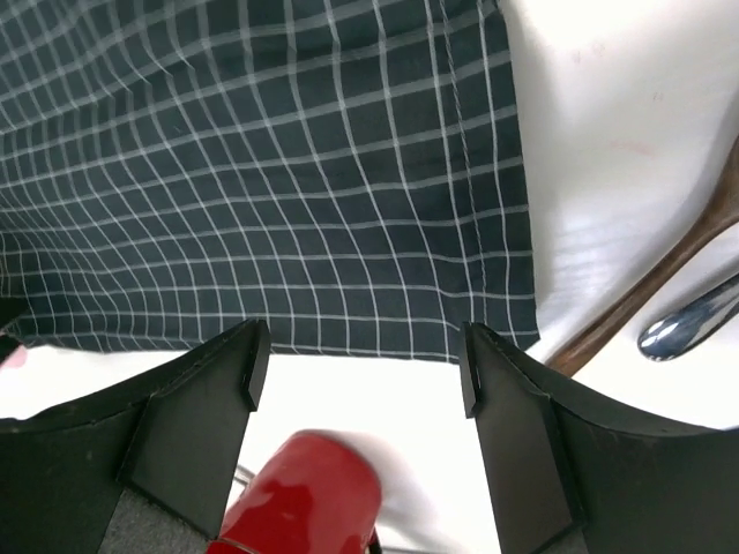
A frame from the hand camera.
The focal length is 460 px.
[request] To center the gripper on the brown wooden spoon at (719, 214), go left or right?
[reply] right
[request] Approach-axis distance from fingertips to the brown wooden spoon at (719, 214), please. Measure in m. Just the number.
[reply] 0.026
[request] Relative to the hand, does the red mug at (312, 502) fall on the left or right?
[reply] left
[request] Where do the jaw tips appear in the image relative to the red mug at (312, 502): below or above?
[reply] above
